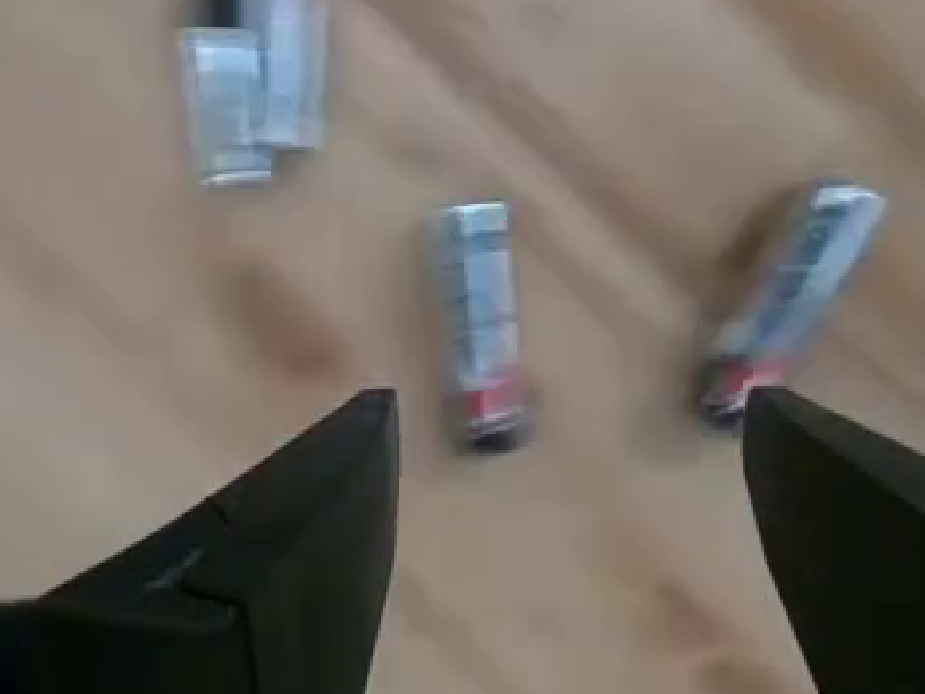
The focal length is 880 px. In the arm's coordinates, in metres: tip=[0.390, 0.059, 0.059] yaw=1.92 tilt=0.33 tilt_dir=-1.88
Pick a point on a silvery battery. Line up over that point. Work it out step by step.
Silvery battery: pixel (757, 344)
Where the gripper would land: (641, 318)
Offset right in the picture ≈ 0.023 m
Offset up in the picture ≈ -0.005 m
Picture right, in the arm's axes = (cos(yaw), sin(yaw)) = (cos(1.92), sin(1.92)) = (-0.342, 0.940)
Picture up, in the arm's axes = (-sin(yaw), cos(yaw)) = (-0.940, -0.342)
Move = offset right * picture right + offset up * picture up = 0.023 * (-0.342, 0.940) + (-0.005) * (-0.940, -0.342) = (-0.003, 0.023) m
Goal = tip + move = (0.390, 0.059) + (-0.003, 0.023) = (0.387, 0.082) m
Length of the move = sqrt((-0.003)^2 + 0.023^2) = 0.023 m
Lined up to begin with (within 0.02 m)? 0.023 >= 0.02, so no
